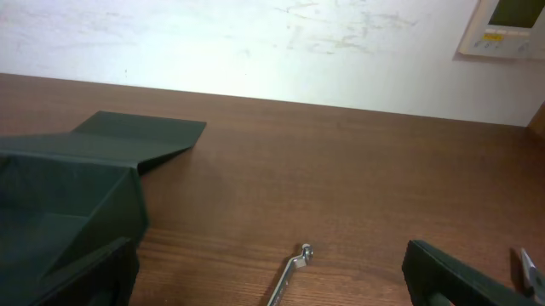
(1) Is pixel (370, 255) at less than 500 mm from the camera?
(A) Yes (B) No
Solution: A
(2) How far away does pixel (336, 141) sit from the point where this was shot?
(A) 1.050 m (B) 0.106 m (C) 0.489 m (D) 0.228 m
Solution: C
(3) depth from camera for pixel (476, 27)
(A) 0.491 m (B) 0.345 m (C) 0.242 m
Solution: A
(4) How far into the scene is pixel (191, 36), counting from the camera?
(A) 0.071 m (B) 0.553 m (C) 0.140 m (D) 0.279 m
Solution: B
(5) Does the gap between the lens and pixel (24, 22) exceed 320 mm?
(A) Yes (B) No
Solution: A
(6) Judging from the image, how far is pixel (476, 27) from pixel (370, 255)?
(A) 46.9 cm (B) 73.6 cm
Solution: A
